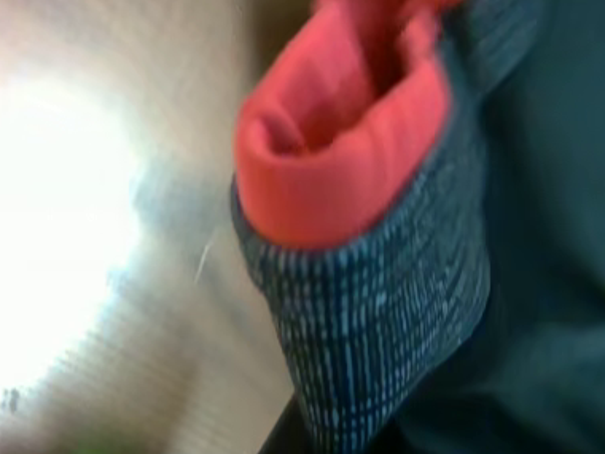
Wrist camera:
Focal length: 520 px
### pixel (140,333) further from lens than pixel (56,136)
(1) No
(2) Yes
2

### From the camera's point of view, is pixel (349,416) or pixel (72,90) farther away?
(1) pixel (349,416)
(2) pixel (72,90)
2

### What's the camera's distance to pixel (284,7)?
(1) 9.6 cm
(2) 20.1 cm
2

